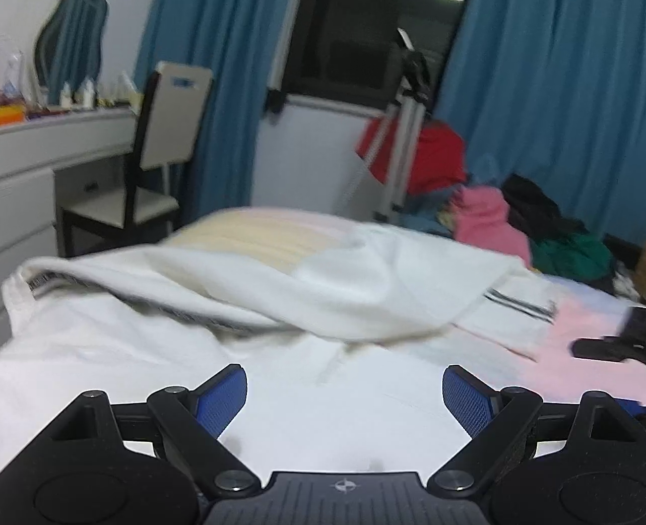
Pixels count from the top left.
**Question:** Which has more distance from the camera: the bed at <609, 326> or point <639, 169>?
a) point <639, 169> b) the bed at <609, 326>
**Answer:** a) point <639, 169>

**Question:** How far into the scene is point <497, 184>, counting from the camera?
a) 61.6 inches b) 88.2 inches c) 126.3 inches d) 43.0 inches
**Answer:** a) 61.6 inches

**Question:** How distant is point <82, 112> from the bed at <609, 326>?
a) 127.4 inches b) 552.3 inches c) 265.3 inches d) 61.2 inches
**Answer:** d) 61.2 inches

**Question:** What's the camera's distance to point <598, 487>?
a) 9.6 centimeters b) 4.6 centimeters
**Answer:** b) 4.6 centimeters

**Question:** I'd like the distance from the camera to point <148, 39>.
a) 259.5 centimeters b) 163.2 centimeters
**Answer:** b) 163.2 centimeters

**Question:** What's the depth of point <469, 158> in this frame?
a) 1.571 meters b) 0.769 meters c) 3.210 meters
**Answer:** a) 1.571 meters

